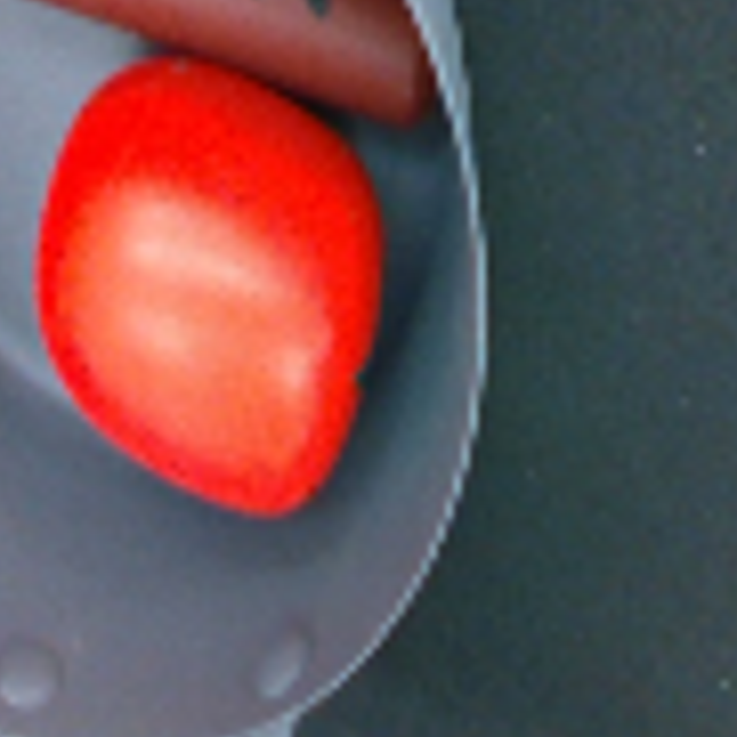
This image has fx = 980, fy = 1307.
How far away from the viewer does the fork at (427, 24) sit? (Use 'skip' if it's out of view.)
skip
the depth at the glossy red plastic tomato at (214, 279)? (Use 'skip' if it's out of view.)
about 6.4 inches
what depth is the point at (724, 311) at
about 7.3 inches
